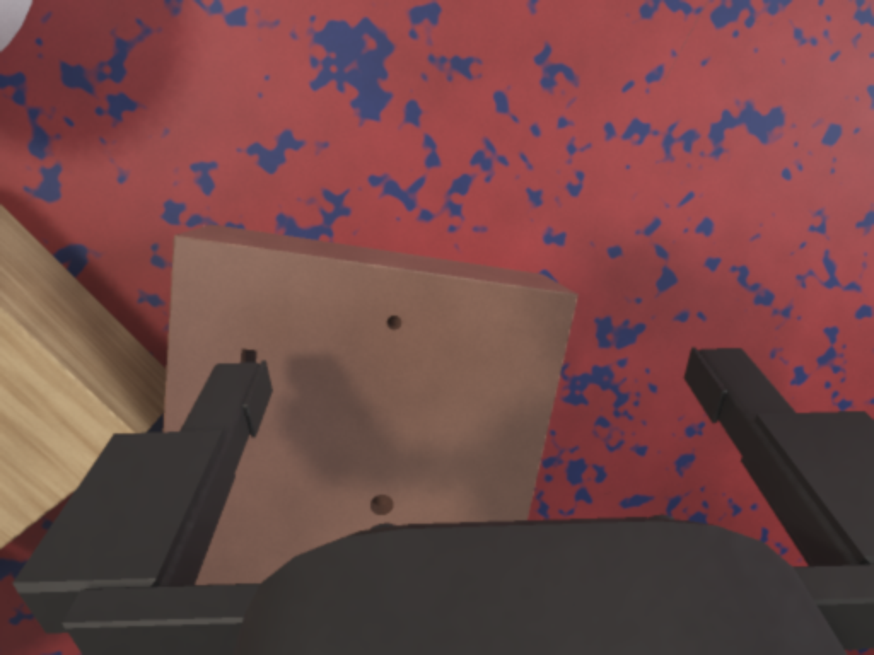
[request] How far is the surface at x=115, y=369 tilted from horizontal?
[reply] 90 degrees
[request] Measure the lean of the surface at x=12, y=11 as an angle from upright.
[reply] 0 degrees
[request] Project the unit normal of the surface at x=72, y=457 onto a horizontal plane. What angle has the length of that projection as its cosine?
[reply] 90 degrees
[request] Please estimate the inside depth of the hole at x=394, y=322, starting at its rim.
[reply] 0.005 m
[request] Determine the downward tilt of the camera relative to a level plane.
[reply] 74 degrees
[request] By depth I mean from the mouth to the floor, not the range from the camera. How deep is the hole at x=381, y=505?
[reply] 0.006 m
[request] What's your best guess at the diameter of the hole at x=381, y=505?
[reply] 0.007 m
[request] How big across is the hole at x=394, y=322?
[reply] 0.004 m
